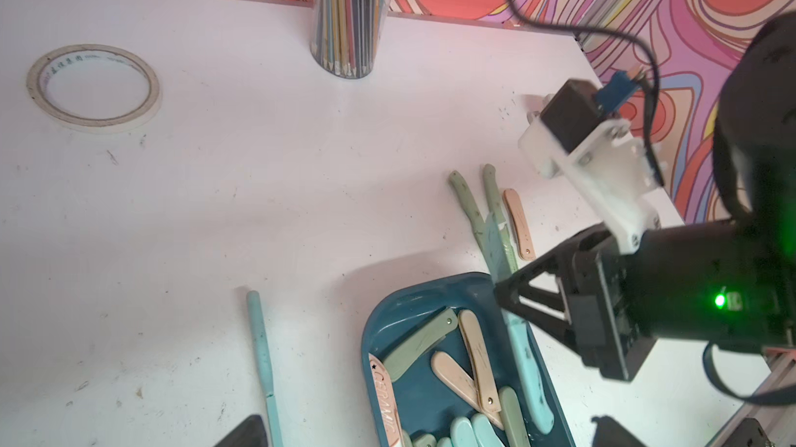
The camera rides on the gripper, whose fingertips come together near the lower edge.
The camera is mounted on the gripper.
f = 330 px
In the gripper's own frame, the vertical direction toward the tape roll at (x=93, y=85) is up.
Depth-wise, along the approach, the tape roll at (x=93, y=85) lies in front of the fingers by 0.28 metres.
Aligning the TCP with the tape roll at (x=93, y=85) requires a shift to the left.
